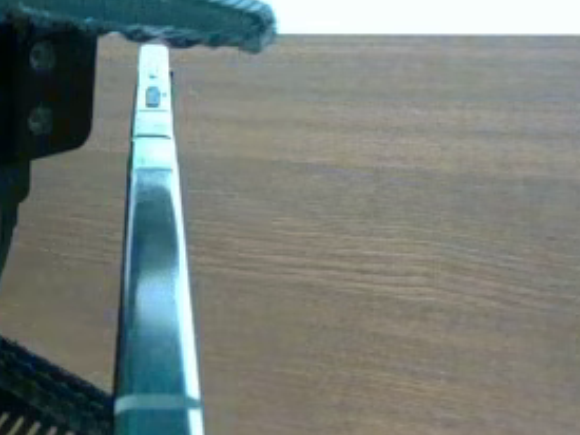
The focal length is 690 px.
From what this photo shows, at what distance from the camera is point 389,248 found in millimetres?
462

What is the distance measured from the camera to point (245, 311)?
1.434ft

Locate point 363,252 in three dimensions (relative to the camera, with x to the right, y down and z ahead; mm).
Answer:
(46, 23, 462)

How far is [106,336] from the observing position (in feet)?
1.414

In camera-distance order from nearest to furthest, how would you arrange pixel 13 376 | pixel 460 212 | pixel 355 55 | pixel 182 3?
pixel 182 3 < pixel 13 376 < pixel 460 212 < pixel 355 55

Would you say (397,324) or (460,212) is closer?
(397,324)

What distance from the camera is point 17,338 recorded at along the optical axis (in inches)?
17.12

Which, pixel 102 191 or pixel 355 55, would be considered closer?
pixel 102 191

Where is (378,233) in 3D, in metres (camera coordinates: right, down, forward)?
(0.056, 0.011, 0.470)

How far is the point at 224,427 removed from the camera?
387 millimetres

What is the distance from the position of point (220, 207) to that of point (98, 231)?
92mm

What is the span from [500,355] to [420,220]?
0.107 meters

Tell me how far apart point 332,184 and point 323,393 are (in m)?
0.162

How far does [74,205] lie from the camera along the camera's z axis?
509 mm

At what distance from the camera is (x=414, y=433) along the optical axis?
1.242ft

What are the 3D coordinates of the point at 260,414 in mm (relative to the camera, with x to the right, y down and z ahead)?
(-17, 114, 390)

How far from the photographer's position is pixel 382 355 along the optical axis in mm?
411

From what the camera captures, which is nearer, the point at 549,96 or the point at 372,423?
the point at 372,423

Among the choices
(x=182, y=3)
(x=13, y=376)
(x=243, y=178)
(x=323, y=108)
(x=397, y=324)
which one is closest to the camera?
(x=182, y=3)

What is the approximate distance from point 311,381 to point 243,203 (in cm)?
14.8

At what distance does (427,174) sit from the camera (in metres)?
0.500

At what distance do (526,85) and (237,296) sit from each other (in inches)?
10.68

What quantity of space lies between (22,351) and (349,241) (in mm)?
319
